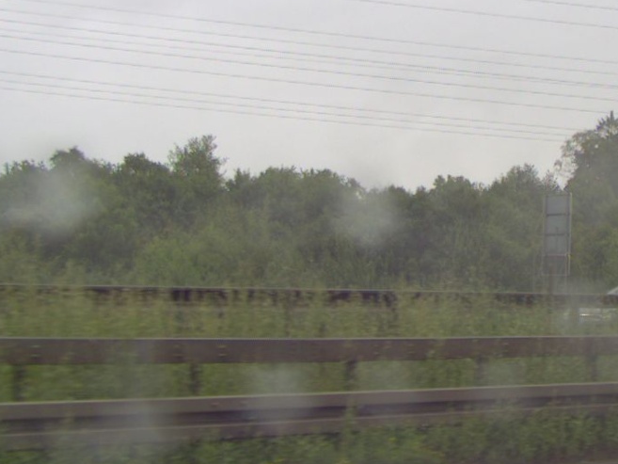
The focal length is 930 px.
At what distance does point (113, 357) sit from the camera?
22.3ft

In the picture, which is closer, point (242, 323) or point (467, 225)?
point (242, 323)

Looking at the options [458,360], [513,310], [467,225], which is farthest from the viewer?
[467,225]

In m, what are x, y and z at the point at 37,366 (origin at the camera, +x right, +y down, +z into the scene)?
(-1.94, 0.93, 6.81)

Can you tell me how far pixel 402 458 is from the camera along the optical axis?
7.09 meters

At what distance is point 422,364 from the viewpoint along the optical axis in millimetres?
7794

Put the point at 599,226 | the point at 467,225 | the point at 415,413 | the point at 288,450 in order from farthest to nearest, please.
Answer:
the point at 599,226 → the point at 467,225 → the point at 415,413 → the point at 288,450

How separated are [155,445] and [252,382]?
2.90 feet

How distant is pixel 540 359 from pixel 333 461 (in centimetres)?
247

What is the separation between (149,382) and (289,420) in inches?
42.0

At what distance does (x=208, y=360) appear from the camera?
726 cm

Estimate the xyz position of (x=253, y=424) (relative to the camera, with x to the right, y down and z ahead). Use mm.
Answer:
(-405, 1373, 6836)

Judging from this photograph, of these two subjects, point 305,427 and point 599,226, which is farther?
point 599,226

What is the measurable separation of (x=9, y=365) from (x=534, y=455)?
4.41 m

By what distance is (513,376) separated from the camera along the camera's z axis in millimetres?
8472

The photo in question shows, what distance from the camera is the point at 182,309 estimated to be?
9.04 meters

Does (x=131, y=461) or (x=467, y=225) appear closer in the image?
(x=131, y=461)

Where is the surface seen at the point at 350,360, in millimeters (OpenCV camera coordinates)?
(348, 1016, 7548)

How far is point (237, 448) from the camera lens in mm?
6817

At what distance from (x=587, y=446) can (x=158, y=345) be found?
400 centimetres

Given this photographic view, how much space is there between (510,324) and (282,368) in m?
3.15

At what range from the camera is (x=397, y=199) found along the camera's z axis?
60.6 meters

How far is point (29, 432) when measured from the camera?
6.20m
